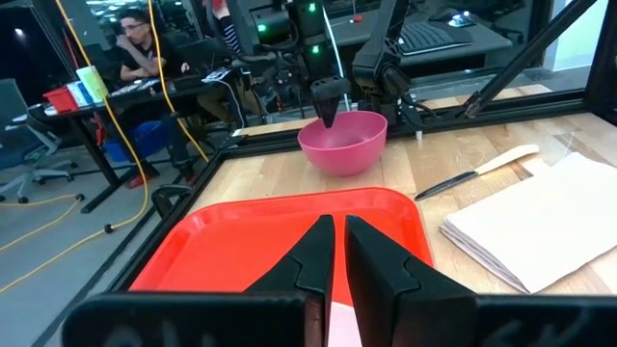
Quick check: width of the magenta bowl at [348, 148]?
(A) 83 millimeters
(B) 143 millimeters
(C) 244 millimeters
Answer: (B)
